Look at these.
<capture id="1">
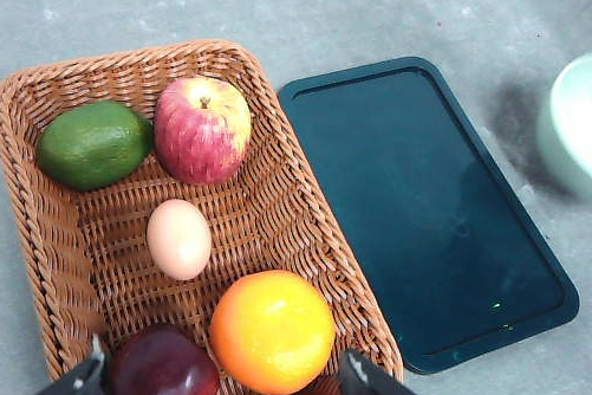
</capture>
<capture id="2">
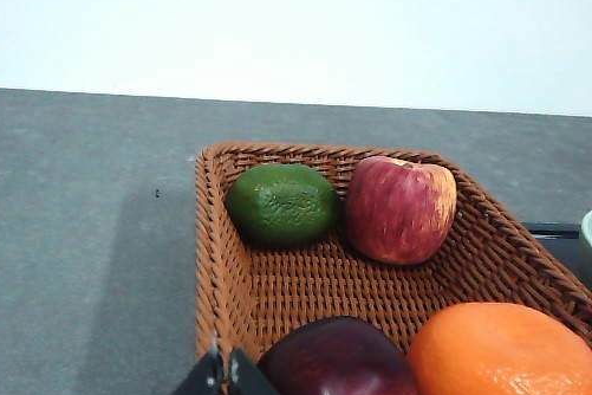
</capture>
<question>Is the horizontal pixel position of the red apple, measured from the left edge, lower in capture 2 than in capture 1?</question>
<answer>no</answer>
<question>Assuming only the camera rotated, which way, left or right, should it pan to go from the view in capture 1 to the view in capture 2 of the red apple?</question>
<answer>left</answer>
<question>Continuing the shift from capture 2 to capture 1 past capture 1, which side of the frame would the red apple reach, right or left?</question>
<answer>left</answer>
